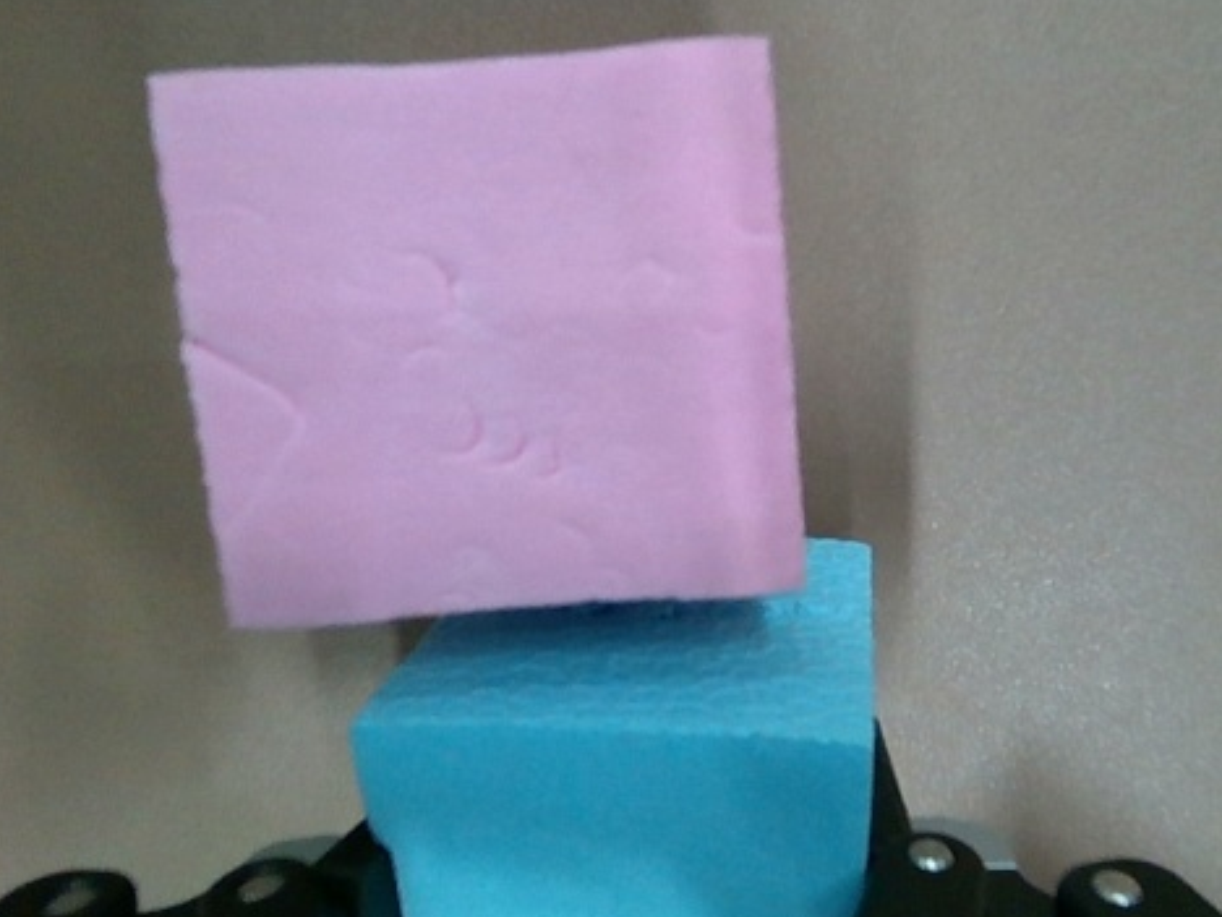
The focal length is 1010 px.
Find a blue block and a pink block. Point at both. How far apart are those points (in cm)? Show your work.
Blue block: at (614, 795), depth ~ 10.9 cm
Pink block: at (489, 353), depth ~ 10.5 cm
Offset across the image ~ 4.9 cm
Depth offset = 10.9 - 10.5 = 0.4 cm
Total distance = sqrt(offset across the image**2 + depth offset**2) = sqrt(4.9**2 + 0.4**2) = 4.9 cm
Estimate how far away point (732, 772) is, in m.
0.107
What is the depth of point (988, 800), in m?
0.175
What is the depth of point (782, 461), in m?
0.107
